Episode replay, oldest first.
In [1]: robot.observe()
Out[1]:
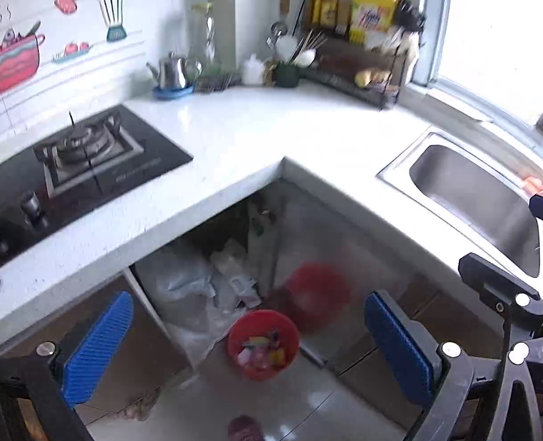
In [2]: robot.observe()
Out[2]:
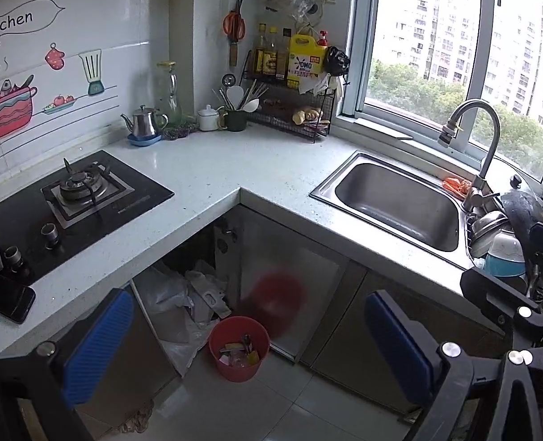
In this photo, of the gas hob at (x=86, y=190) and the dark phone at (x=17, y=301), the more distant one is the gas hob.
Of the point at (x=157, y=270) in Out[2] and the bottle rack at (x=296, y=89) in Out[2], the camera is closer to the point at (x=157, y=270) in Out[2].
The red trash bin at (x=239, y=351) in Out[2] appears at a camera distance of 41.0 in.
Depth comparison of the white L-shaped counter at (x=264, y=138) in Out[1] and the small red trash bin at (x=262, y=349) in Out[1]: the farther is the small red trash bin.
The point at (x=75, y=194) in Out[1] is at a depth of 14.9 in.
